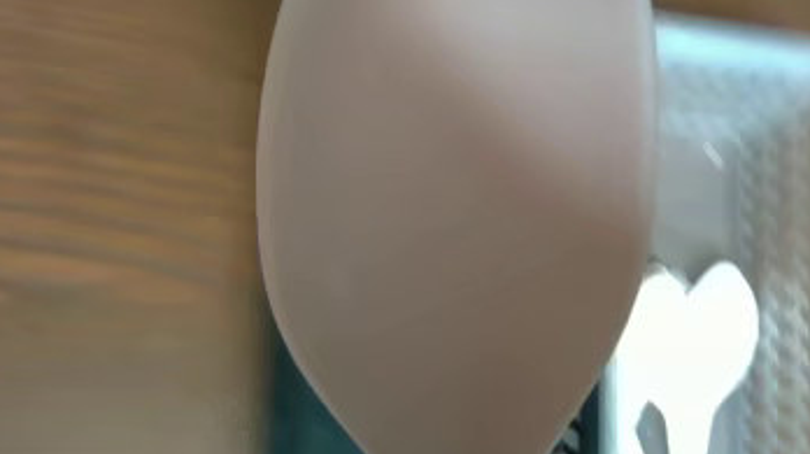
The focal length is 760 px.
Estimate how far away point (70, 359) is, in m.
0.323
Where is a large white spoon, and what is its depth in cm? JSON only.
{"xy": [455, 152], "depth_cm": 8.4}
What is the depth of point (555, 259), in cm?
8.8
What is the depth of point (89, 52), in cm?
32.6
